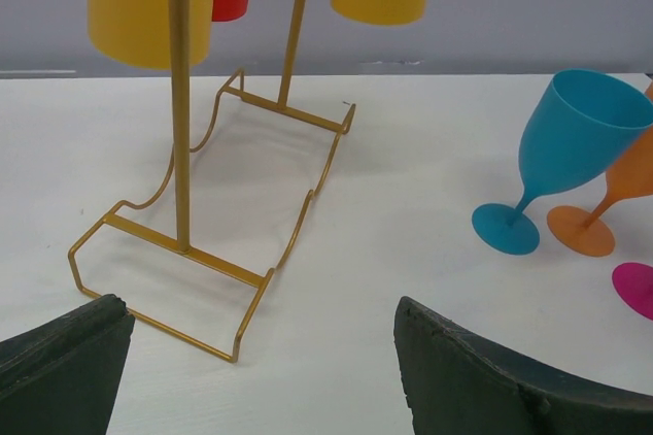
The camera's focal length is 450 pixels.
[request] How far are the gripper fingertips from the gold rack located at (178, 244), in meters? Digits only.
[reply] 0.224
